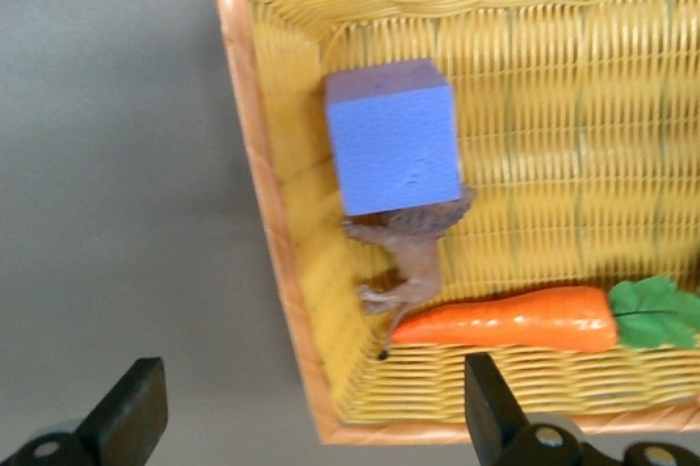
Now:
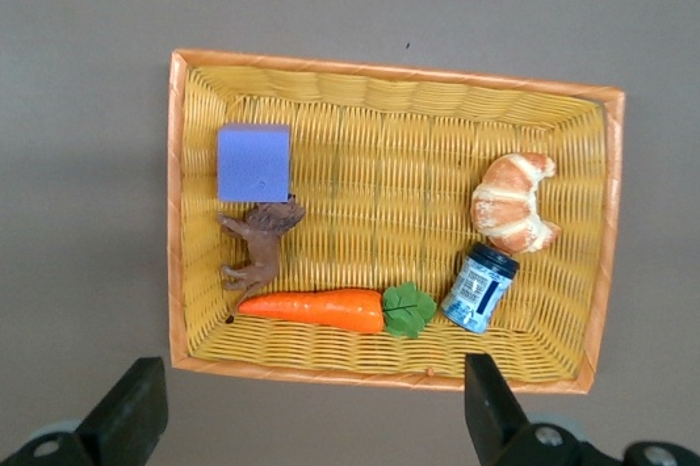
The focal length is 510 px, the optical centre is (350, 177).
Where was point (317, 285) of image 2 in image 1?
[497, 286]
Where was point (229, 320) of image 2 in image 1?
[382, 356]
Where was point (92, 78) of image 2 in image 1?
[104, 42]
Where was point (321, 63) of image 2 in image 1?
out of view
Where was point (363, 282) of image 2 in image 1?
[566, 273]
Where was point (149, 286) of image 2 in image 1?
[260, 318]
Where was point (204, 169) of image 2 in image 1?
[308, 159]
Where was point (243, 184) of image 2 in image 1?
[383, 184]
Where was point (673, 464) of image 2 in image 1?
on the gripper
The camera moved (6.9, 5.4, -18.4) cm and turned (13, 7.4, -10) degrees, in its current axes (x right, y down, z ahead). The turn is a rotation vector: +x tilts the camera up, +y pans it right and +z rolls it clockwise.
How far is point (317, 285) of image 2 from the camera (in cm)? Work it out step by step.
In image 1: (497, 286)
Lens distortion: small
With the camera's turn undone = (497, 286) rotated by (-13, -7.4, 10) degrees = (405, 430)
Parallax in y = 430 - 285 = 145 px
Pixels from centre = 430 - 177 = 253 px
Depth = (focal length * move down - pixels from centre * move ahead) / parallax = (510 * 5.4 - 253 * (-18.4)) / 145 = (2754 - (-4655.2)) / 145 = 7409.2 / 145 = 51.1 cm
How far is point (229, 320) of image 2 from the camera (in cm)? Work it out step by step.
In image 1: (382, 356)
Lens distortion: small
With the camera's turn undone = (382, 356) rotated by (-13, -7.4, 10) degrees = (270, 498)
Parallax in y = 498 - 320 = 178 px
Pixels from centre = 498 - 177 = 321 px
Depth = (focal length * move down - pixels from centre * move ahead) / parallax = (510 * 5.4 - 321 * (-18.4)) / 178 = (2754 - (-5906.4)) / 178 = 8660.4 / 178 = 48.7 cm
